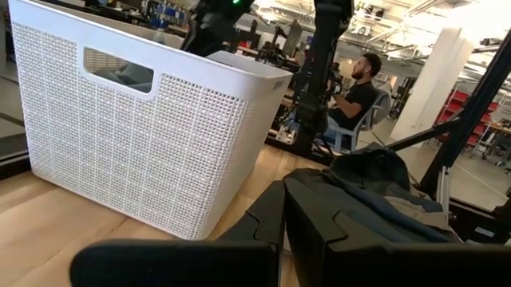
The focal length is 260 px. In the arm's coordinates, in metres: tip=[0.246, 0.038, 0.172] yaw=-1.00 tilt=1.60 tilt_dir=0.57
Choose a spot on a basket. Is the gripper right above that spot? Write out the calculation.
Basket: at (152, 151)
Where the gripper would land: below the picture
Offset right in the picture: about -0.102 m
Offset up in the picture: about 0.149 m
Picture right, in the arm's axes = (cos(yaw), sin(yaw)) = (cos(-1.00), sin(-1.00)) = (0.540, -0.841)
Picture up, in the arm's axes = (-sin(yaw), cos(yaw)) = (0.841, 0.540)
Move = offset right * picture right + offset up * picture up = -0.102 * (0.540, -0.841) + 0.149 * (0.841, 0.540) = (0.070, 0.166) m
New position = tip + move = (0.246, 0.038) + (0.070, 0.166) = (0.316, 0.204) m
Distance to move = sqrt(0.070^2 + 0.166^2) = 0.180 m
Lined up (within 0.02 m)? 0.180 >= 0.02, so no
